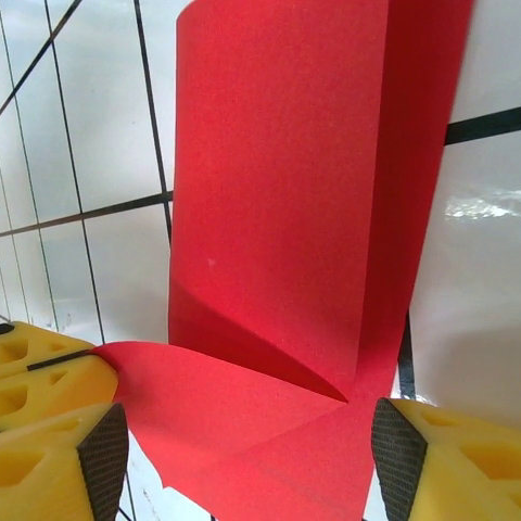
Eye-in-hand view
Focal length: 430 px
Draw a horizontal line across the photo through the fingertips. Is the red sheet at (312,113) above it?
Yes.
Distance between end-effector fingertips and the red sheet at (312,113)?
I estimate 2.8 inches.
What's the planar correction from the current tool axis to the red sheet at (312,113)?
You'd move 0.6 inches right and 2.3 inches up.
